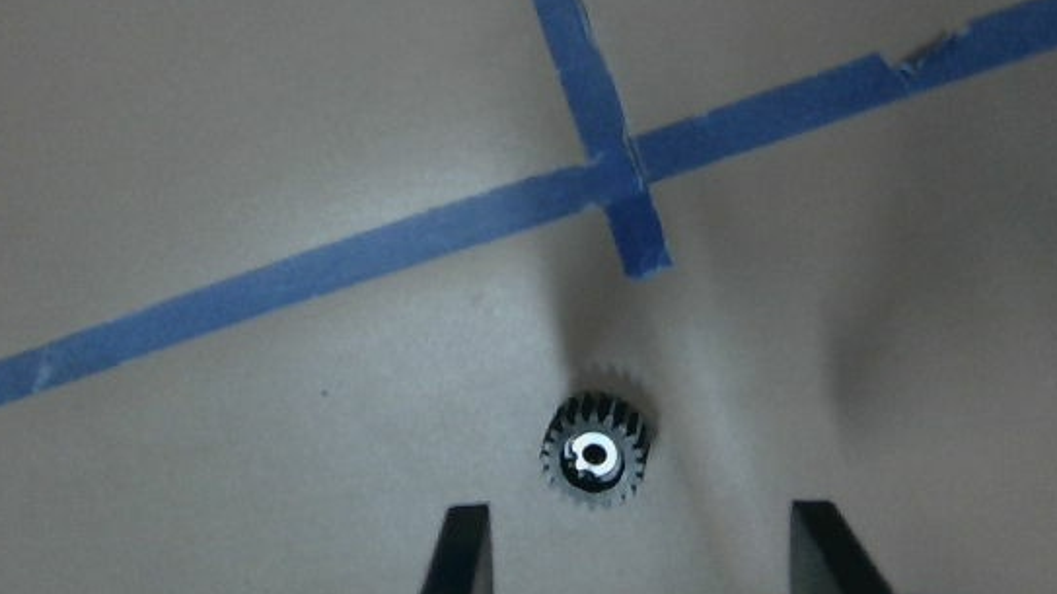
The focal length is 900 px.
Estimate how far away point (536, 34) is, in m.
0.178
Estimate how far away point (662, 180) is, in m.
0.180
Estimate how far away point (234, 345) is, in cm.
19.7
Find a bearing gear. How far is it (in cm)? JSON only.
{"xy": [596, 445], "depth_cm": 18.9}
